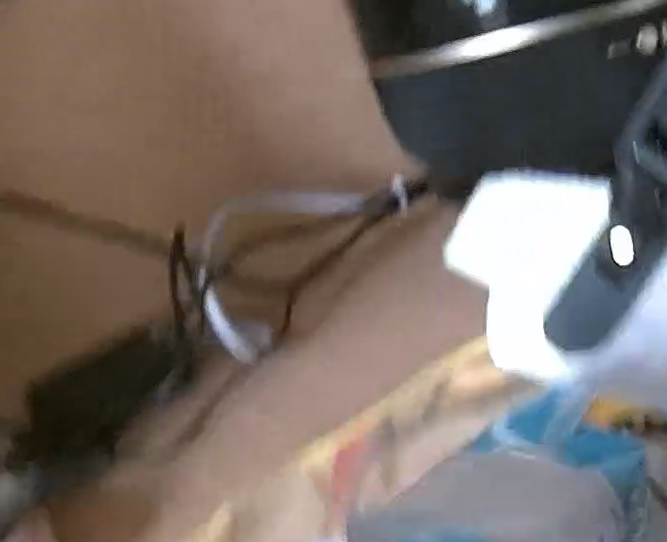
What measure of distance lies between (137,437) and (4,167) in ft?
0.64

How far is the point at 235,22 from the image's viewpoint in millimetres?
492

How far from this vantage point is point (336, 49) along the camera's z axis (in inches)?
20.63

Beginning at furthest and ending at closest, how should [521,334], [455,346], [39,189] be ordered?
1. [39,189]
2. [455,346]
3. [521,334]

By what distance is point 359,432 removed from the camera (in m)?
0.34

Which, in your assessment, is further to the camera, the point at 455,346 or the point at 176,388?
the point at 176,388

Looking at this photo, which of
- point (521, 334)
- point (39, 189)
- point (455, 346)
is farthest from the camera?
point (39, 189)

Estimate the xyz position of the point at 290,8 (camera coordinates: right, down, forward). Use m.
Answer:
(-0.038, -0.190, 0.506)

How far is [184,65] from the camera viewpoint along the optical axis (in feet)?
1.59

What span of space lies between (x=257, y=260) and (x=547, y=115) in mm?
235

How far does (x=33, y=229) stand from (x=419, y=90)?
26.5cm

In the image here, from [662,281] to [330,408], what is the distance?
222 millimetres

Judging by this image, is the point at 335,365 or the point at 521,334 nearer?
the point at 521,334

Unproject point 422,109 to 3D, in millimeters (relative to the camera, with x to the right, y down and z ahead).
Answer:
(44, -85, 374)

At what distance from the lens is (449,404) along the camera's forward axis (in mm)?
326

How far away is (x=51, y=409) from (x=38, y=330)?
61mm

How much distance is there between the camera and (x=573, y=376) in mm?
192

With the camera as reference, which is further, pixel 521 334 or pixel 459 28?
pixel 459 28

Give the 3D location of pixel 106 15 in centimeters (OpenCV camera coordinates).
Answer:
(-15.8, -17.2, 45.3)

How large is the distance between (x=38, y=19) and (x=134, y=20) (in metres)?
0.07

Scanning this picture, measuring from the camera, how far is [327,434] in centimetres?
35.1

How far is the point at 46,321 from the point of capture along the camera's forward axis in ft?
1.54

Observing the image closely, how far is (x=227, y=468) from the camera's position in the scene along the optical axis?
360 millimetres
